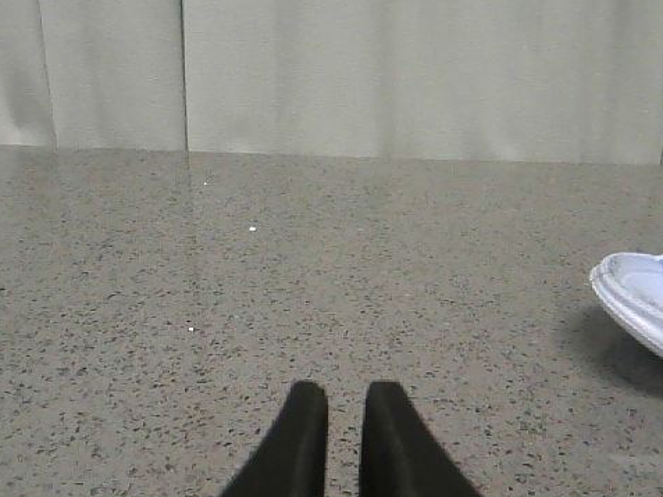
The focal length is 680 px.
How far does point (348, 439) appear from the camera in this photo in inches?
10.28

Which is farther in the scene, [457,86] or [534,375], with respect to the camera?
[457,86]

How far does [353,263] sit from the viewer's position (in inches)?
16.25

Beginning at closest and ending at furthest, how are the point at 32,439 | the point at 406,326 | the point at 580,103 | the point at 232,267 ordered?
1. the point at 32,439
2. the point at 406,326
3. the point at 232,267
4. the point at 580,103

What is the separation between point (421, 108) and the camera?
2.027 feet

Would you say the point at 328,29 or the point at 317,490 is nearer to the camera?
the point at 317,490

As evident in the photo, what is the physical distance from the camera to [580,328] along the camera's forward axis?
0.343 metres

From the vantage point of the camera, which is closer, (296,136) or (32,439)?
(32,439)

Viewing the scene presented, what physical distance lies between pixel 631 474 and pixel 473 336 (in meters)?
0.103

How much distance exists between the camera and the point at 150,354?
0.314 metres

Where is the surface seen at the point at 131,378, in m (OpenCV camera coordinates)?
(-0.085, 0.055, 0.297)

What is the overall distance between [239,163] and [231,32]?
0.111 meters

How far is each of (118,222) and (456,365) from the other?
10.48 inches

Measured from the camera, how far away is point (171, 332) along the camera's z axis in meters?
0.333

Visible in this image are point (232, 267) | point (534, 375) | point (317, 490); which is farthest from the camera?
point (232, 267)

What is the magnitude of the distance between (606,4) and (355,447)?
0.485 metres

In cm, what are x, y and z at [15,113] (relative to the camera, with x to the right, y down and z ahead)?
(-27.1, -11.7, 59.9)

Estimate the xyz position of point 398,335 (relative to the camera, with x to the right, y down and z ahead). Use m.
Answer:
(0.033, 0.042, 0.335)

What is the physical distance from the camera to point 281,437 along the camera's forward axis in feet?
0.301

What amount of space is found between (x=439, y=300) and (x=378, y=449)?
28.4 centimetres

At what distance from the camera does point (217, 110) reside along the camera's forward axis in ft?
2.024

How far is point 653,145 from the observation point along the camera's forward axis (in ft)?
2.049

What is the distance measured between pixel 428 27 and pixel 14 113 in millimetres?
365
